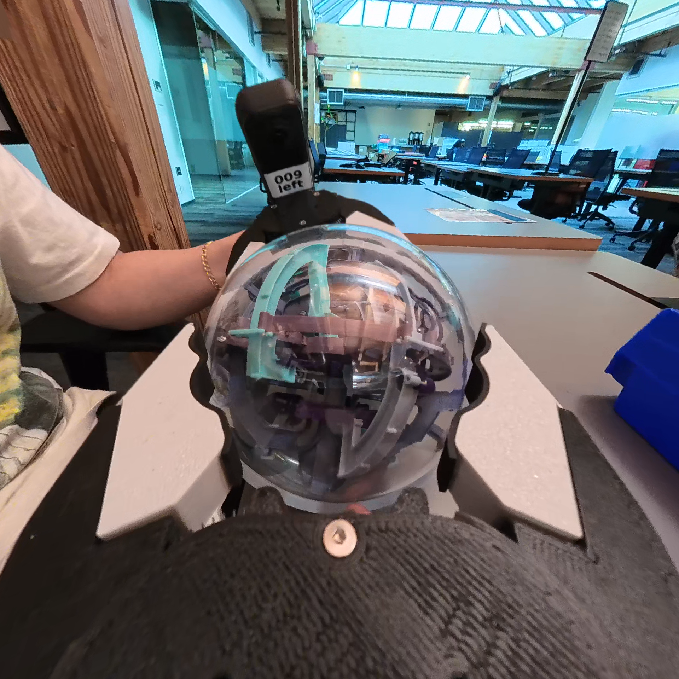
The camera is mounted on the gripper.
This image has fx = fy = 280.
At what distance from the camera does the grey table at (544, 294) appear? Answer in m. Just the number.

0.477

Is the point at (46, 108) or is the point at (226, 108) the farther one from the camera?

point at (226, 108)

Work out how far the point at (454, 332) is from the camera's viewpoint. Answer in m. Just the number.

0.128

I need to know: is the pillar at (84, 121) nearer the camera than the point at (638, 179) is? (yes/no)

Yes.

